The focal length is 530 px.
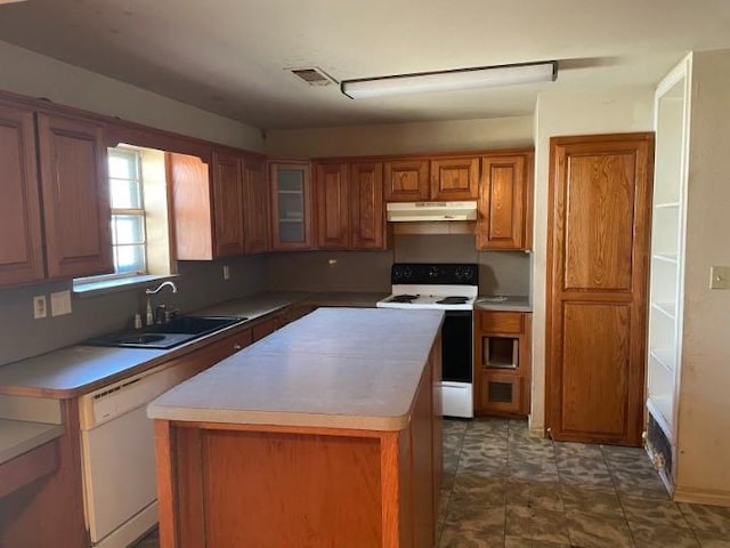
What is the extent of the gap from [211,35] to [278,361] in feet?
4.87

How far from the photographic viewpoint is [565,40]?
2.48 metres

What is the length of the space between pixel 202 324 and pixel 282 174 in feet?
5.01

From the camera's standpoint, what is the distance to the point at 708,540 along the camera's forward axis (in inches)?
98.3

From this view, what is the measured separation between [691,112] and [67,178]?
3042mm

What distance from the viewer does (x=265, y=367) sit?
1946 millimetres

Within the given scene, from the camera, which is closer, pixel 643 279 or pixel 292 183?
pixel 643 279

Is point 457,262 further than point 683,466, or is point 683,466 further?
point 457,262

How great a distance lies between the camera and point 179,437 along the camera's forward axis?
159cm

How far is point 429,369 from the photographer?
2.21m

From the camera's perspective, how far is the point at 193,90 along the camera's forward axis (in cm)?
332

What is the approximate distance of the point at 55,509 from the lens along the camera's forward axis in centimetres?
214

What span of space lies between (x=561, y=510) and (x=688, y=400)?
90 cm

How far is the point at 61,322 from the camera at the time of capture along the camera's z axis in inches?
106

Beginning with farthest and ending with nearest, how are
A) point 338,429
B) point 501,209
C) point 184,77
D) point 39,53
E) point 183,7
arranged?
1. point 501,209
2. point 184,77
3. point 39,53
4. point 183,7
5. point 338,429

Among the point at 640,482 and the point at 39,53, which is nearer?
the point at 39,53

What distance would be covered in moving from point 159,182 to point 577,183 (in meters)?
2.76

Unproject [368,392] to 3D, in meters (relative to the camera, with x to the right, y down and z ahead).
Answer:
(0.01, 0.36, 1.62)

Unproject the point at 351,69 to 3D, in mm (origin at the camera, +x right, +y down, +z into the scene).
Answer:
(-73, -1134, 2924)

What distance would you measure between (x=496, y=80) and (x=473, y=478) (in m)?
2.30

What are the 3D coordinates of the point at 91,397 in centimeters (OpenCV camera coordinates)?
(-113, 51, 218)

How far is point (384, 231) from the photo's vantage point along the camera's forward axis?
14.1 feet

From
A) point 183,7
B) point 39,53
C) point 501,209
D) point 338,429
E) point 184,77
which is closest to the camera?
point 338,429
